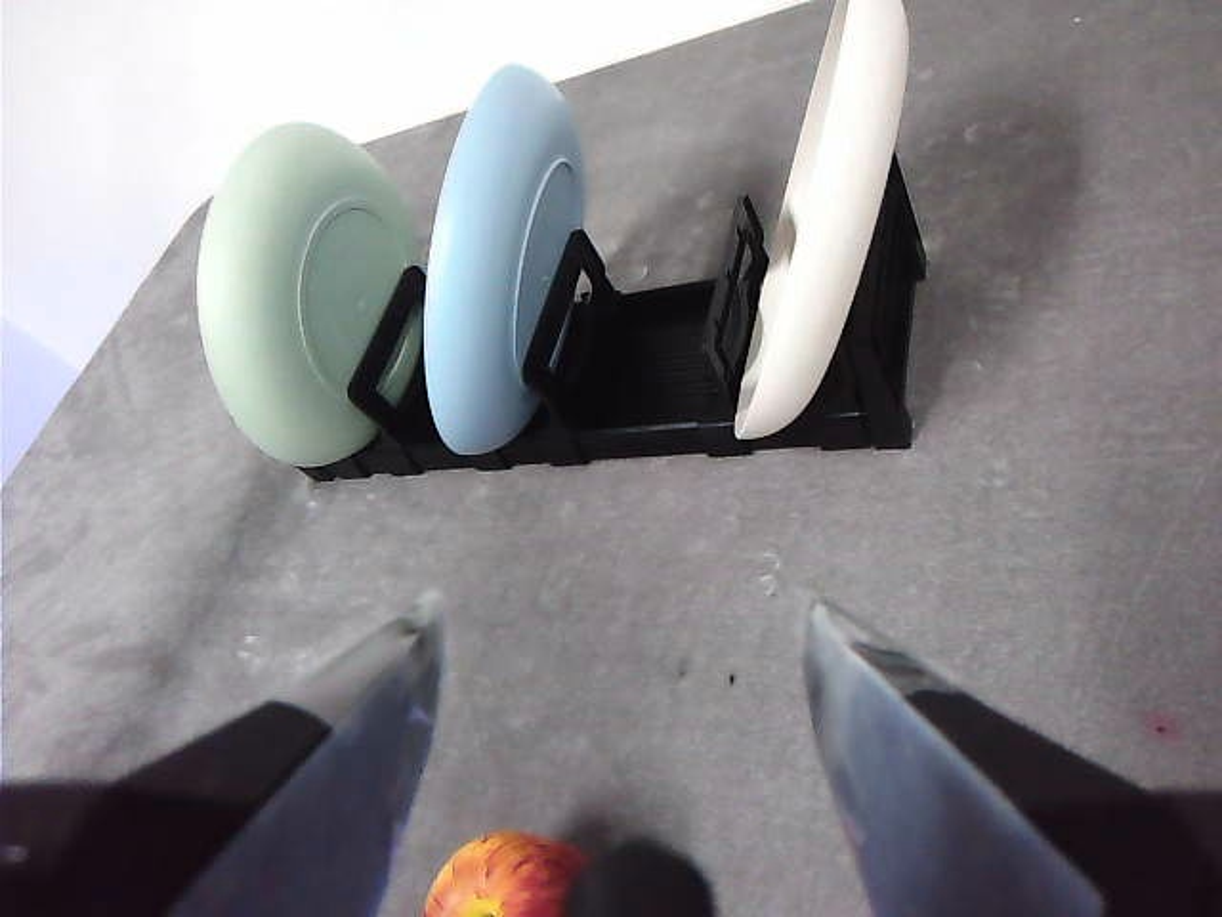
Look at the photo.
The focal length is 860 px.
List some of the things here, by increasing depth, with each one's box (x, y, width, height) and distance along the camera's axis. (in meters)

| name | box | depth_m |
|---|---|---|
| white plate | [735, 0, 174, 439] | 0.282 |
| red yellow apple | [424, 831, 162, 86] | 0.304 |
| light blue plate | [424, 65, 160, 390] | 0.369 |
| light green plate | [197, 124, 225, 342] | 0.453 |
| black dish rack | [302, 160, 624, 321] | 0.507 |

